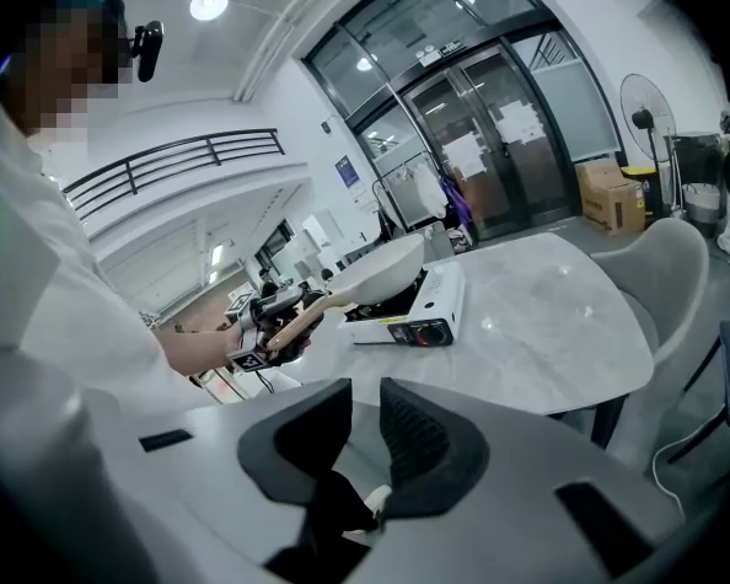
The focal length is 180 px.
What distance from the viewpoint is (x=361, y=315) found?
527 mm

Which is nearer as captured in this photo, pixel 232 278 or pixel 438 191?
pixel 438 191

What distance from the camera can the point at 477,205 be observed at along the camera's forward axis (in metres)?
2.305

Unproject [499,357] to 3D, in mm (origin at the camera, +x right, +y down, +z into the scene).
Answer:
(235, 115, 275)

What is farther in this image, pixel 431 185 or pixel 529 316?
pixel 431 185

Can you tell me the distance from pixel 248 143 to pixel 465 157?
355.0 centimetres

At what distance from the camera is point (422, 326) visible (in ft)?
1.190

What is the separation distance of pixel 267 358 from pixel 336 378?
0.216 metres

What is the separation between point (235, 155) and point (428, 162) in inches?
119.62

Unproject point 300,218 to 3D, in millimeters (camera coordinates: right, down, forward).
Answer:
(-1429, -1631, 3833)

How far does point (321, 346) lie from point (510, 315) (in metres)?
0.597

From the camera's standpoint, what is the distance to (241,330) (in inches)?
12.13

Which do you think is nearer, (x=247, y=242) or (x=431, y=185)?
(x=431, y=185)

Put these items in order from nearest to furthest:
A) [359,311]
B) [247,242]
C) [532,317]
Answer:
1. [532,317]
2. [359,311]
3. [247,242]

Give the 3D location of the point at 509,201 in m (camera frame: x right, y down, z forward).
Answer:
(1.982, -1.243, 2.017)

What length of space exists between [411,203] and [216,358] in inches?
121.75

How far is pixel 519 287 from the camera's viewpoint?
382 millimetres

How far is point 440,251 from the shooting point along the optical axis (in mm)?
2263

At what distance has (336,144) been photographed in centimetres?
250.5

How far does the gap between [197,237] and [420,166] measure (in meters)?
3.942

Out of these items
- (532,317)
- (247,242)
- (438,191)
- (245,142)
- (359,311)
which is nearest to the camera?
(532,317)

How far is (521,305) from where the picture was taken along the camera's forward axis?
334 mm

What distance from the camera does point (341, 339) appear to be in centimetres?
63.5
